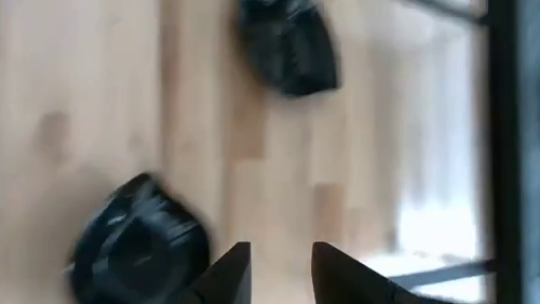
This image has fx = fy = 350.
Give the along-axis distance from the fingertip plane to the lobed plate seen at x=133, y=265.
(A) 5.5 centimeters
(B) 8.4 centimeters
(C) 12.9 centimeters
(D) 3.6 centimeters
B
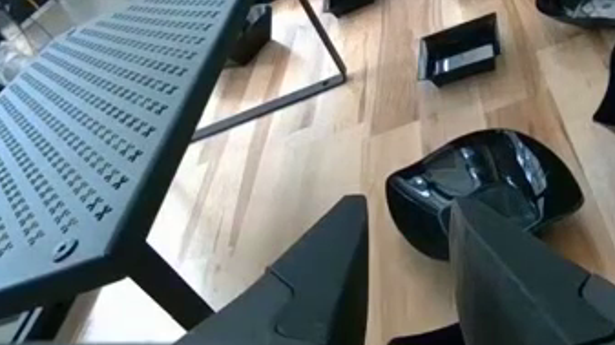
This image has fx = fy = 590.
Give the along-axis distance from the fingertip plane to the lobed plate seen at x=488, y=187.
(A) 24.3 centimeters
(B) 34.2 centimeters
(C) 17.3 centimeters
C
